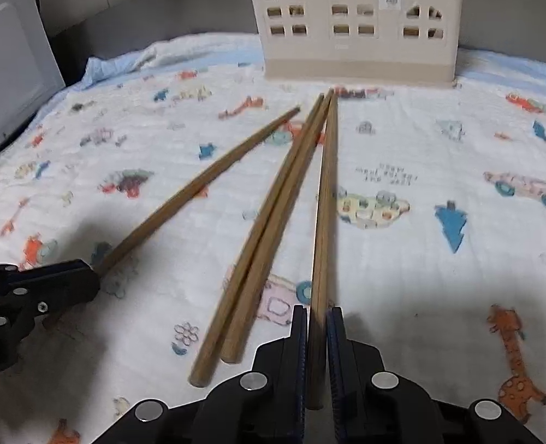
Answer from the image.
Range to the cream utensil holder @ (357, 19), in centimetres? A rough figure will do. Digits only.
25
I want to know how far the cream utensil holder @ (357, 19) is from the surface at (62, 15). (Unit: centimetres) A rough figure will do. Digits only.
59
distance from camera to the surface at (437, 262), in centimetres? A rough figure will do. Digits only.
14
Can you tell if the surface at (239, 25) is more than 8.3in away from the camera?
Yes
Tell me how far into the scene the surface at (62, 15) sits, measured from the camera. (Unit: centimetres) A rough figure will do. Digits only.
47
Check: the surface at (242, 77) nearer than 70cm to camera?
Yes
